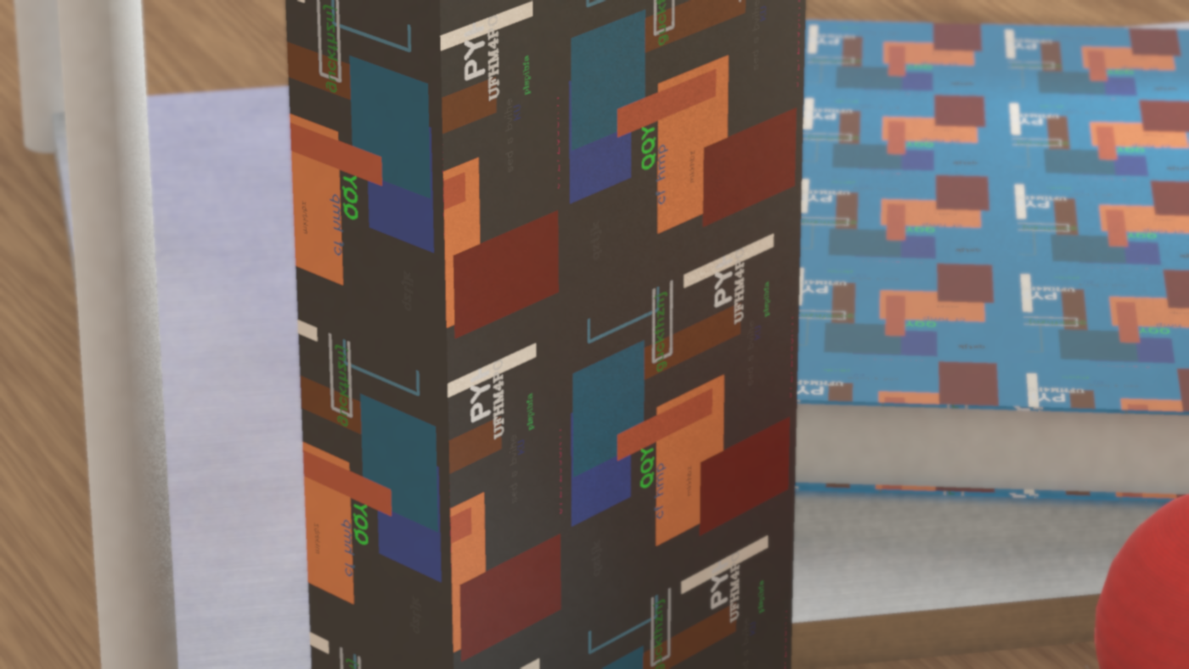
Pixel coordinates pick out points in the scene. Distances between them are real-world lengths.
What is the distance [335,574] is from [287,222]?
0.293 m

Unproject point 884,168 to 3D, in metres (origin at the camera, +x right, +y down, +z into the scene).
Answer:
(0.070, -0.040, 0.943)

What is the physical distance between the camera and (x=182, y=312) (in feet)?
3.024

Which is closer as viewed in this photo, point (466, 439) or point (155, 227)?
point (466, 439)

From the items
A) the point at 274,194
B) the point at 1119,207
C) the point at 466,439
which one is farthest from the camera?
the point at 274,194

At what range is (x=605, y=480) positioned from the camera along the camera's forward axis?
68.7 cm

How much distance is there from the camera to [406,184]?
0.638 m

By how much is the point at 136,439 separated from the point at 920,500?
186 mm

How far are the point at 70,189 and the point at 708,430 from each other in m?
0.126

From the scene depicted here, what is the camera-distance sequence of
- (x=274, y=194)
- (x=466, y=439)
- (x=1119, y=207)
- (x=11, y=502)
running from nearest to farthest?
(x=466, y=439), (x=11, y=502), (x=1119, y=207), (x=274, y=194)

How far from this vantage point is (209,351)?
0.903m

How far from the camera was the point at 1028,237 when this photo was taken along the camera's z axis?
906mm

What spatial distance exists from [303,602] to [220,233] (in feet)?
0.617

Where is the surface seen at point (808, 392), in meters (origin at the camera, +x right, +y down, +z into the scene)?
(0.046, 0.012, 0.834)

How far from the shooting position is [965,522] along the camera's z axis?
827 mm

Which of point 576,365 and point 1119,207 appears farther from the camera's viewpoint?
point 1119,207

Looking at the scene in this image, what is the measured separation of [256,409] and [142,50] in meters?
0.181

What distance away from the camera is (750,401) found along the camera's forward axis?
0.712 meters

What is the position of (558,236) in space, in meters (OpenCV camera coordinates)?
(-0.006, -0.017, 0.657)

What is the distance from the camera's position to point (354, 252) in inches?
25.72

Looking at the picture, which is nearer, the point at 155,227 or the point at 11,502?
the point at 11,502

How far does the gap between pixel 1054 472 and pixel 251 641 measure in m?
0.179

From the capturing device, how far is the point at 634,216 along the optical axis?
2.202 ft
